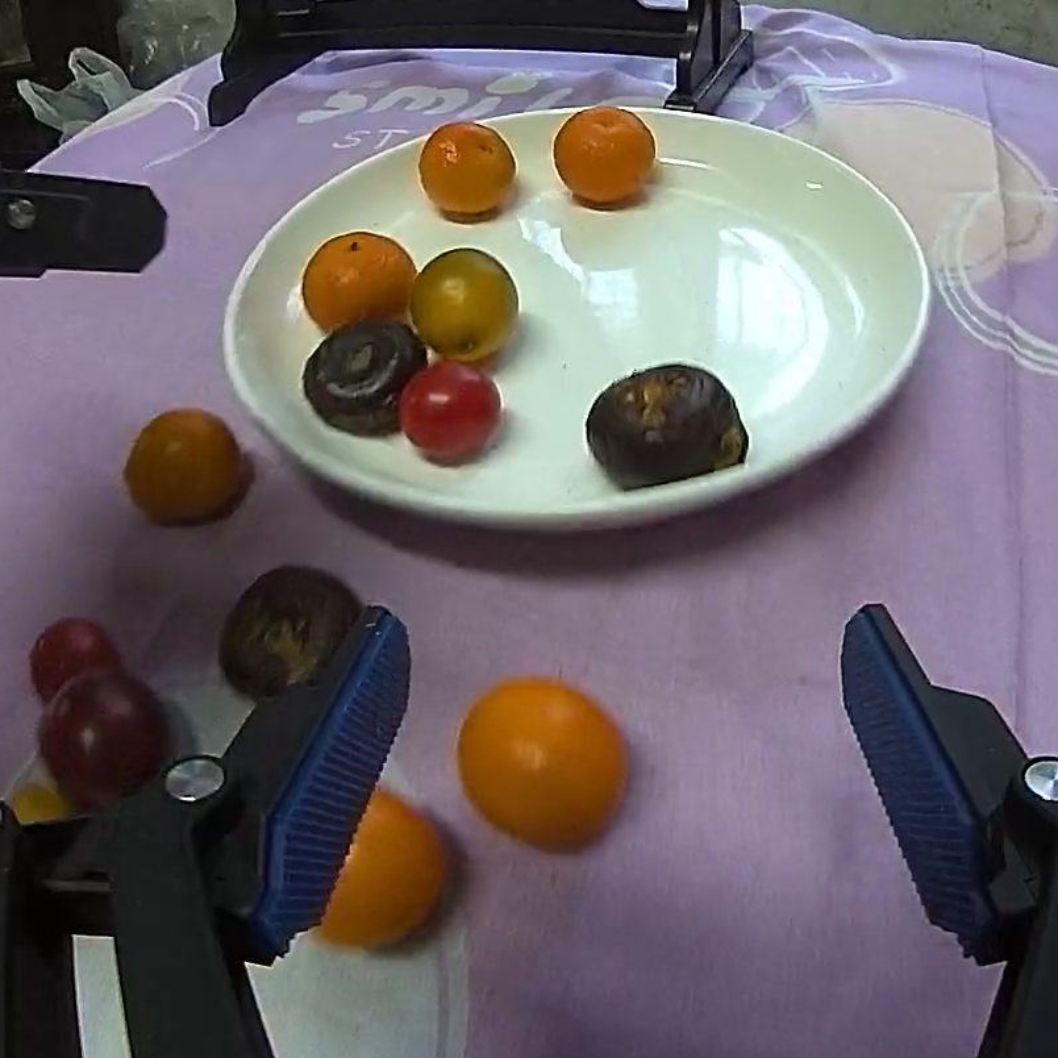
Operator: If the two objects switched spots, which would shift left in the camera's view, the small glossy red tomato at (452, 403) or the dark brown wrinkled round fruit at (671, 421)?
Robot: The dark brown wrinkled round fruit.
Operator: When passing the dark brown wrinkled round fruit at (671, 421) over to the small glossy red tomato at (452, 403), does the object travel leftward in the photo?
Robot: Yes.
